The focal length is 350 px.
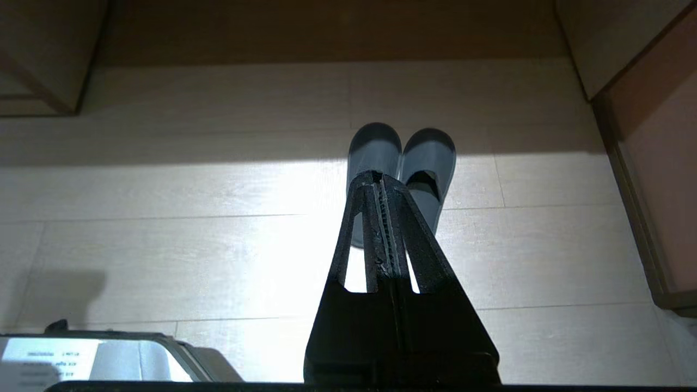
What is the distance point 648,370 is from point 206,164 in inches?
36.17

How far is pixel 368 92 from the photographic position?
32.26 inches

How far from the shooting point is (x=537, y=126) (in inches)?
31.07

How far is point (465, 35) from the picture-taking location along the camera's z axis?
0.89m

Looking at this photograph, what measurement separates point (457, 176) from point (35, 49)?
875mm

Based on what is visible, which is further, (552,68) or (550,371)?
(552,68)

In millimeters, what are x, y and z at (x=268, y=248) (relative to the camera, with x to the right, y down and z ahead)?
(-158, 101, 683)

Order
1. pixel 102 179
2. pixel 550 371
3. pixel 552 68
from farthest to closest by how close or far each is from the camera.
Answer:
pixel 552 68 > pixel 102 179 > pixel 550 371

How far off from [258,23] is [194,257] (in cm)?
60.3

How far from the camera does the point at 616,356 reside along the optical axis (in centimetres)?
61.5

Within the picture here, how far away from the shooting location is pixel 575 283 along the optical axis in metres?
0.66

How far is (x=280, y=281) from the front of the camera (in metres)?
0.66

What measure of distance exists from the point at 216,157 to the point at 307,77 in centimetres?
28.3

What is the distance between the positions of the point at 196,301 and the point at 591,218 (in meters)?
0.79

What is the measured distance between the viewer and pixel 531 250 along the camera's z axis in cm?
68.4

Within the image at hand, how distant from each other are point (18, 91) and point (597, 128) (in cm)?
124.1

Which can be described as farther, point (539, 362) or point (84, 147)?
point (84, 147)

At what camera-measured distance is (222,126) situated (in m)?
0.78

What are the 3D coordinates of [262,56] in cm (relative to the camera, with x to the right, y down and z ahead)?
(-21.5, -34.0, 85.6)

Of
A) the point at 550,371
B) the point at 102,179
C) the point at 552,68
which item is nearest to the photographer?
the point at 550,371

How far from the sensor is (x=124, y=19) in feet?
2.94

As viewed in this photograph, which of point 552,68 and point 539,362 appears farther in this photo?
point 552,68

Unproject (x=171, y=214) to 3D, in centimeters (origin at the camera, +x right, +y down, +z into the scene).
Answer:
(-36.0, 3.6, 70.6)
